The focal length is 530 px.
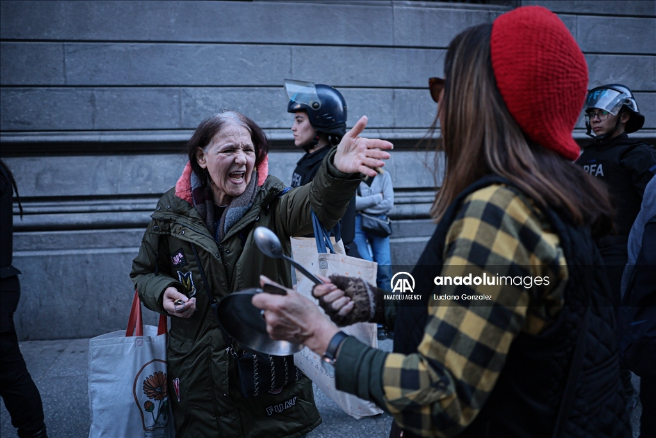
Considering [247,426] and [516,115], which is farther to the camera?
[247,426]

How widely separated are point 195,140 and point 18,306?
4.05 metres

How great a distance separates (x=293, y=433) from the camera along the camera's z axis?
2490 mm

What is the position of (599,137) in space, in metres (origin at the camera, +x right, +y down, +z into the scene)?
(2.33, -0.70, 4.52)

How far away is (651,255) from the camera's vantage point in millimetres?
2531

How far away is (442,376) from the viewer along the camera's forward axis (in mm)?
1096

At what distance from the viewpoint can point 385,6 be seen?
21.6 feet

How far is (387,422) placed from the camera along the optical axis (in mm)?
3783

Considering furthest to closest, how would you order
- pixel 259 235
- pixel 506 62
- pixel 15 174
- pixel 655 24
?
pixel 655 24
pixel 15 174
pixel 259 235
pixel 506 62

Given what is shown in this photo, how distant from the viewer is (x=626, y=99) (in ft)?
14.5

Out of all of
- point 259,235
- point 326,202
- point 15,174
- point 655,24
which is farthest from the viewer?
point 655,24

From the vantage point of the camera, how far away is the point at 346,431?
366 cm

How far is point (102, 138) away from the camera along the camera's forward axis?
586 cm

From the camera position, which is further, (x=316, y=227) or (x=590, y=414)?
(x=316, y=227)

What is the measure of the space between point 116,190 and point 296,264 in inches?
199

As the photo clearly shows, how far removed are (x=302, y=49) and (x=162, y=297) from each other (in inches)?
181

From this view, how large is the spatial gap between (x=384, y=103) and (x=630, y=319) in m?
4.48

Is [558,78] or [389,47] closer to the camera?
[558,78]

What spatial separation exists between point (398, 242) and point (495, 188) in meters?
5.31

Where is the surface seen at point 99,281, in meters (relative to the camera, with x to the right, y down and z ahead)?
(-2.45, 0.67, 5.64)

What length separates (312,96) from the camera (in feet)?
14.3

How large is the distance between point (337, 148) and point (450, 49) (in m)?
0.95

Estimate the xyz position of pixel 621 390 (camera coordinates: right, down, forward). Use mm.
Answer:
(763, 447, 1367)
